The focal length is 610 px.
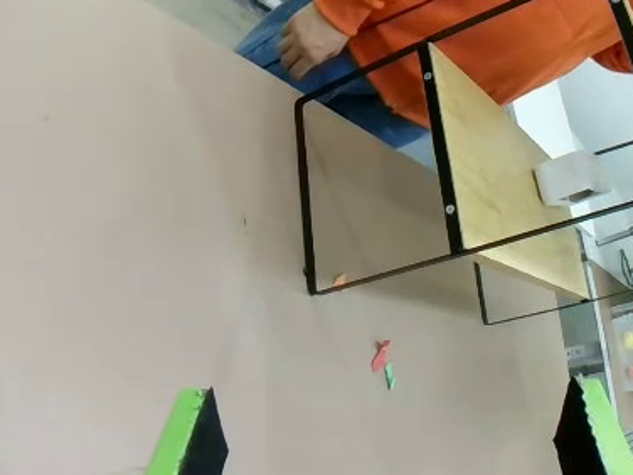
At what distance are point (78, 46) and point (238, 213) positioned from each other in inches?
7.71

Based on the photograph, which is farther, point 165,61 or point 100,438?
point 165,61

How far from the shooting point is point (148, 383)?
40.0cm

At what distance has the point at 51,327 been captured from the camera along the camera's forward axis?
35.5 cm

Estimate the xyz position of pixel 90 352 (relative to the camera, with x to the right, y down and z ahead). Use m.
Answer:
(-0.148, 0.073, 0.372)

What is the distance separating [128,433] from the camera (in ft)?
1.228

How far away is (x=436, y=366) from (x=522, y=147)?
28.7cm

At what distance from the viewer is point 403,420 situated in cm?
62.6

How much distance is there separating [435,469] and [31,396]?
474mm

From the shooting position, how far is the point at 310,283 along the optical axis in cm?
57.2

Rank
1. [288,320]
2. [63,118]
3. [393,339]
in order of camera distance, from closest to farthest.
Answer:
[63,118], [288,320], [393,339]

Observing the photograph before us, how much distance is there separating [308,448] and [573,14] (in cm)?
57.2

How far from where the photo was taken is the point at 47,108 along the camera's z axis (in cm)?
39.8

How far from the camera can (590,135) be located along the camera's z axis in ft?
10.166

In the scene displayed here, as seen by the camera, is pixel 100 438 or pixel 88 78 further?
pixel 88 78

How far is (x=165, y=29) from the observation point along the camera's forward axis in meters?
0.519

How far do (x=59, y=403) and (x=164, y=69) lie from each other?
11.51 inches

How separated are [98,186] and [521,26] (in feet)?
1.725

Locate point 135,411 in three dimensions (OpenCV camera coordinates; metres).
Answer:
(-0.123, 0.115, 0.384)

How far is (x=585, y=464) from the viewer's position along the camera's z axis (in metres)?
0.116

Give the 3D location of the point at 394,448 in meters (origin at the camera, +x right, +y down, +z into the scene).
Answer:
(0.078, 0.219, 0.599)

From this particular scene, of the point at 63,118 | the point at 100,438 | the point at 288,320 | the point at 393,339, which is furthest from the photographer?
the point at 393,339
